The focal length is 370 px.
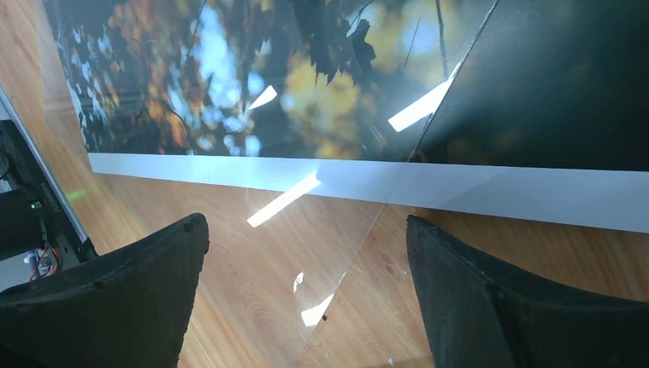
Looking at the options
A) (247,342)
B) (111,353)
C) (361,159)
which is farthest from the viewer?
(247,342)

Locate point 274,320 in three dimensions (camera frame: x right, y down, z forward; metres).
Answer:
(-0.030, 0.082, 0.221)

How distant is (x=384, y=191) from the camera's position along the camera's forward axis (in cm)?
14.2

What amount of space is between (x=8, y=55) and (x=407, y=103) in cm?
38.8

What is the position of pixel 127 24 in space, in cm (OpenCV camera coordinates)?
(-11.6, -9.3, 21.0)

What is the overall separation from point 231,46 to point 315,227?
9.4 cm

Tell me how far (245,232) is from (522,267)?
0.14m

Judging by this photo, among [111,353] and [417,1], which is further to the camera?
[417,1]

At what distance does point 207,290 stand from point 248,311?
0.04 m

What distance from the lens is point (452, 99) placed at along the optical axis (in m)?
0.12

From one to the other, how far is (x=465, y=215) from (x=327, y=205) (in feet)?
0.21

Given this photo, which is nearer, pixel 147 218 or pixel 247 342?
pixel 247 342

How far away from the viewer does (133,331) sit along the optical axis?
8.9cm

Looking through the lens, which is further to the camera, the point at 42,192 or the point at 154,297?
the point at 42,192

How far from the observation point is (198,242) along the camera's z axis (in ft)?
0.44

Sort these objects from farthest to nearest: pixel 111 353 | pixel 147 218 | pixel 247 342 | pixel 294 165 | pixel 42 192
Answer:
1. pixel 42 192
2. pixel 147 218
3. pixel 247 342
4. pixel 294 165
5. pixel 111 353

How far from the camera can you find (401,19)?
11.8cm

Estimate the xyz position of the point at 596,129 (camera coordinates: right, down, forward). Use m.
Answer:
(0.073, -0.014, 0.097)

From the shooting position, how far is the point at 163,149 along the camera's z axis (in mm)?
225

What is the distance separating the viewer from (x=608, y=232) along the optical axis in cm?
11.4

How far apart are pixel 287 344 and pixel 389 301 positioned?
0.275ft

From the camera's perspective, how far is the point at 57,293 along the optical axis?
2.71 inches

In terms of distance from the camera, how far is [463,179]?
0.401 feet
